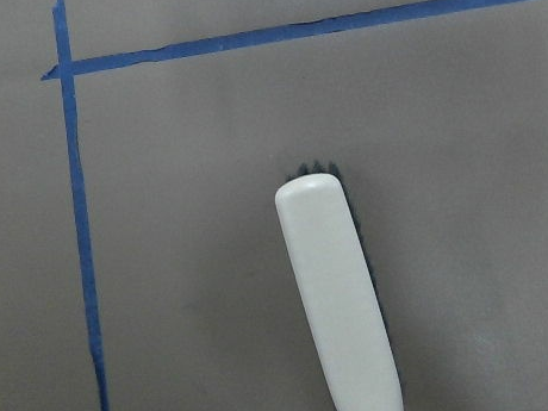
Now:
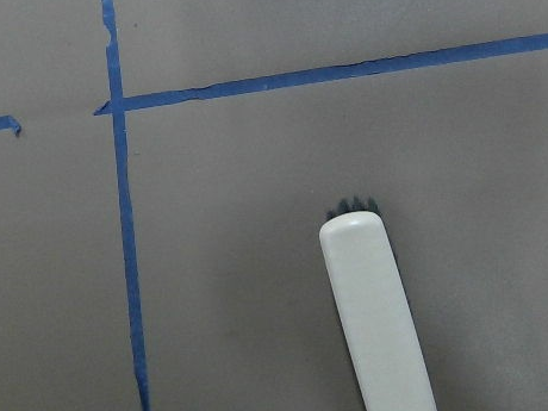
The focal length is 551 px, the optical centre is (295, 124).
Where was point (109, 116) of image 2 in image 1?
[56, 81]
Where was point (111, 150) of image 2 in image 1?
[60, 117]
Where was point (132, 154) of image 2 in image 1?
[82, 121]
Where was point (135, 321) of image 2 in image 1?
[89, 295]
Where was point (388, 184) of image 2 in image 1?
[351, 147]
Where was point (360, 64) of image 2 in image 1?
[320, 22]
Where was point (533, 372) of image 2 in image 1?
[500, 337]
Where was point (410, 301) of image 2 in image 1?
[374, 268]
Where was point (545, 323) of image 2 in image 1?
[512, 287]
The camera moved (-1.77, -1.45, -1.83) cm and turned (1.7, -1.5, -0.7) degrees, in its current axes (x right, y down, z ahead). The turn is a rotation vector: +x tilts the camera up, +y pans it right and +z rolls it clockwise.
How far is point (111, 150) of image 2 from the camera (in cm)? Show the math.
Match in image 1: (60, 117)
Lens distortion: small
With the camera's turn undone = (60, 117) rotated by (-1.7, 1.5, 0.7) degrees = (77, 131)
Disparity in x = 77 − 111 = -34 px
Pixels from centre = 77 − 295 = -218 px
Depth = (focal length × move right − pixels from centre × move ahead) / disparity = (551 × (-1.77) − (-218) × (-1.83)) / (-34) = (-975.27 − 398.94) / (-34) = -1374.21 / (-34) = 40.4 cm
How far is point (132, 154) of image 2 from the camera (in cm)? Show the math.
Match in image 1: (82, 121)
Lens distortion: small
With the camera's turn undone = (82, 121) rotated by (-1.7, 1.5, 0.7) degrees = (98, 135)
Disparity in x = 98 − 132 = -34 px
Pixels from centre = 98 − 295 = -197 px
Depth = (focal length × move right − pixels from centre × move ahead) / disparity = (551 × (-1.77) − (-197) × (-1.83)) / (-34) = (-975.27 − 360.51) / (-34) = -1335.78 / (-34) = 39.3 cm
